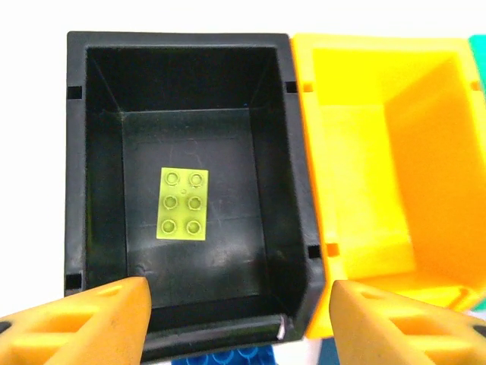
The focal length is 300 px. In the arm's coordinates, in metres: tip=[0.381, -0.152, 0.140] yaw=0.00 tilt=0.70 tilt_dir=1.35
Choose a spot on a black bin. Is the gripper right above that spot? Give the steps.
Black bin: pixel (76, 152)
Going straight down, the gripper lands at: (207, 271)
Gap right in the picture ≈ -0.070 m
Gap up in the picture ≈ 0.059 m
Picture right, in the arm's axes = (cos(yaw), sin(yaw)) = (cos(0.00), sin(0.00)) = (1.000, 0.000)
Picture up, in the arm's axes = (-sin(yaw), cos(yaw)) = (0.000, 1.000)
Move = gap right × picture right + gap up × picture up = -0.070 × (1.000, 0.000) + 0.059 × (0.000, 1.000) = (-0.070, 0.059) m
Goal = tip + move = (0.381, -0.152) + (-0.070, 0.059) = (0.311, -0.093) m
Length of the move = √((-0.070)² + 0.059²) = 0.092 m
Lined up (within 0.02 m)? 0.092 ≥ 0.02, so no
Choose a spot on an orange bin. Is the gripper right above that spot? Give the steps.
Orange bin: pixel (364, 152)
Going straight down, the gripper lands at: (207, 271)
Gap right in the picture ≈ 0.128 m
Gap up in the picture ≈ 0.097 m
Picture right, in the arm's axes = (cos(yaw), sin(yaw)) = (cos(0.00), sin(0.00)) = (1.000, 0.000)
Picture up, in the arm's axes = (-sin(yaw), cos(yaw)) = (0.000, 1.000)
Move = gap right × picture right + gap up × picture up = 0.128 × (1.000, 0.000) + 0.097 × (0.000, 1.000) = (0.128, 0.097) m
Goal = tip + move = (0.381, -0.152) + (0.128, 0.097) = (0.509, -0.055) m
Length of the move = √(0.128² + 0.097²) = 0.161 m
Lined up (within 0.02 m)? 0.161 ≥ 0.02, so no
